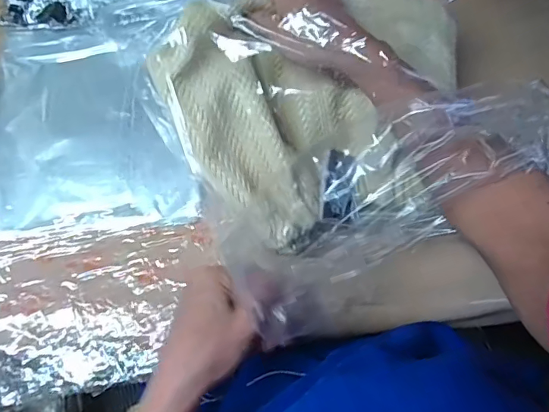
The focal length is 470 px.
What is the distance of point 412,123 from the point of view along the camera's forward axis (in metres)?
0.367

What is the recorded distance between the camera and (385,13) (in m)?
0.436

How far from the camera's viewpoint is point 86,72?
1.730 ft

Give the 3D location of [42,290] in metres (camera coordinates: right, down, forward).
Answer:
(-0.209, 0.072, 0.448)

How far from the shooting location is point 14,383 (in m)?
0.420

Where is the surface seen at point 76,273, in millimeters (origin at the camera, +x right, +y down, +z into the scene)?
(-182, 58, 453)

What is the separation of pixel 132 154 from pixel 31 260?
135 millimetres

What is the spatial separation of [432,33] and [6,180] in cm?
45.1

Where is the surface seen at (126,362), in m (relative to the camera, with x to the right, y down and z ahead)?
(-0.124, 0.127, 0.428)

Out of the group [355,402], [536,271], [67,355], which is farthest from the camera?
[67,355]

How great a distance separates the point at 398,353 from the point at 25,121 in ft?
1.422

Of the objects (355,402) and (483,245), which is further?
(483,245)

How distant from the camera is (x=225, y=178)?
0.395 metres

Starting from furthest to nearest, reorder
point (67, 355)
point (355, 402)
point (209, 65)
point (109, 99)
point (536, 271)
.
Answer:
1. point (109, 99)
2. point (67, 355)
3. point (209, 65)
4. point (536, 271)
5. point (355, 402)

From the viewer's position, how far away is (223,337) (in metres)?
0.354

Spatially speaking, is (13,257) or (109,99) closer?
(13,257)

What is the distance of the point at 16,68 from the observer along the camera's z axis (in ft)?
1.736

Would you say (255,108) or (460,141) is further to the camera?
(255,108)

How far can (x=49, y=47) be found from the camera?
553mm

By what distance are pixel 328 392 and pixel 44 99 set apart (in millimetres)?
428

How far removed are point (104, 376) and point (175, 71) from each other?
10.22 inches

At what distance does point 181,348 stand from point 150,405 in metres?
0.039

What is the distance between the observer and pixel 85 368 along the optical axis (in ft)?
1.396
